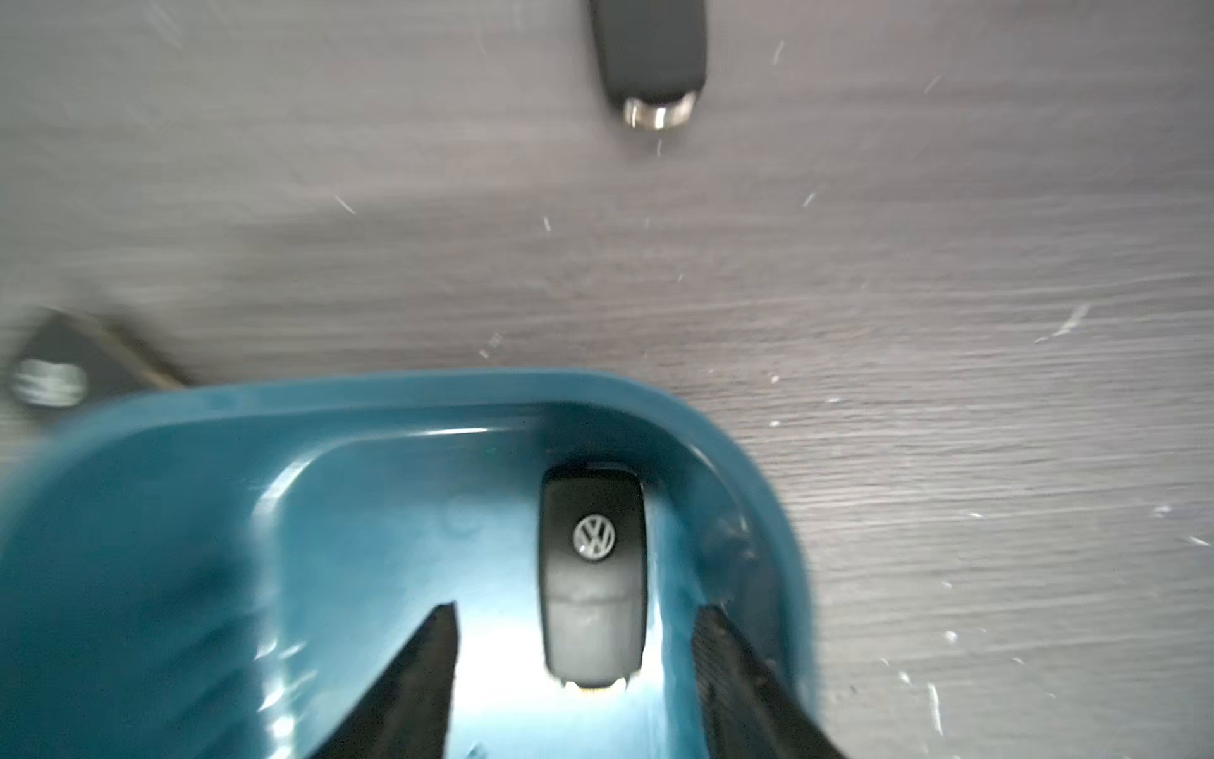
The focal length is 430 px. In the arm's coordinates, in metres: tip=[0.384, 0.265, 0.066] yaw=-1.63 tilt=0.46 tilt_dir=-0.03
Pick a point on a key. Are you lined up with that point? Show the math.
Key: at (593, 558)
Where the gripper would land: (592, 571)
Gap right in the image: about 0.000 m
Gap up in the image: about 0.003 m
Image right, in the arm's axes = (cos(yaw), sin(yaw)) = (cos(-1.63), sin(-1.63)) = (-0.059, -0.998)
Image up, in the arm's axes = (-sin(yaw), cos(yaw)) = (0.998, -0.059)
Move = gap right * image right + gap up * image up = 0.000 * (-0.059, -0.998) + 0.003 * (0.998, -0.059) = (0.003, 0.000) m
New position = tip + move = (0.384, 0.265) + (0.003, 0.000) = (0.387, 0.265) m
Length of the move = sqrt(0.003^2 + 0.000^2) = 0.003 m
Lined up (within 0.02 m)? 0.003 < 0.02, so yes
